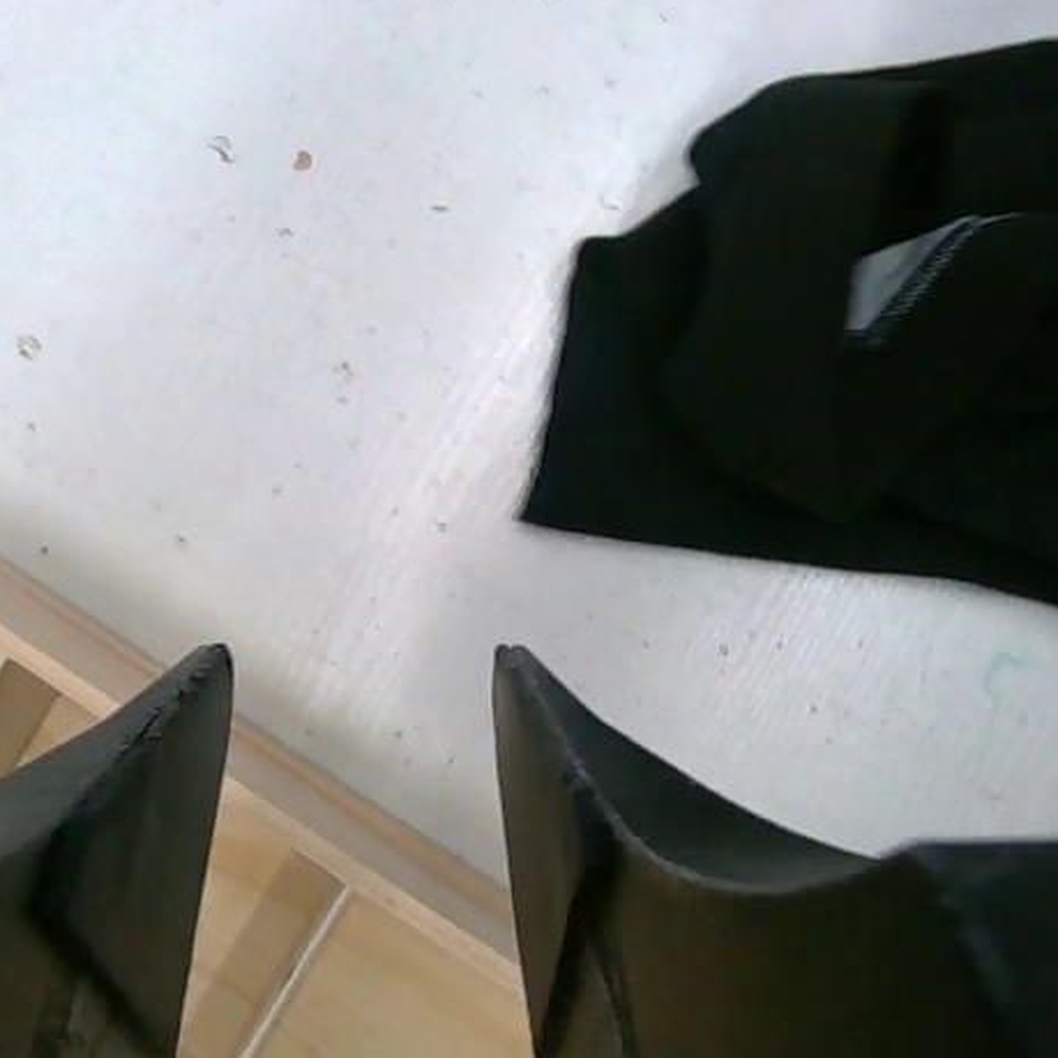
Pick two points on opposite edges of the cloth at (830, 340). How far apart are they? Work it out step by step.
Actual size ≈ 14.7 cm
Edges: (830, 74), (830, 565)
Apparent size = 565 - 74 = 491 px
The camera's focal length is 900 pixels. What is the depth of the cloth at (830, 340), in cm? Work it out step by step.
Depth = focal length · actual size / apparent size = 900 · 14.7 / 491 = 26.9 cm
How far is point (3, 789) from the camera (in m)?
0.085
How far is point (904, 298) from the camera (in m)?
0.264
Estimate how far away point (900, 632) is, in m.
0.262
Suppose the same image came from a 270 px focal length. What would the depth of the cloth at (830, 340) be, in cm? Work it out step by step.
Depth = focal length · actual size / apparent size = 270 · 14.7 / 491 = 8.1 cm
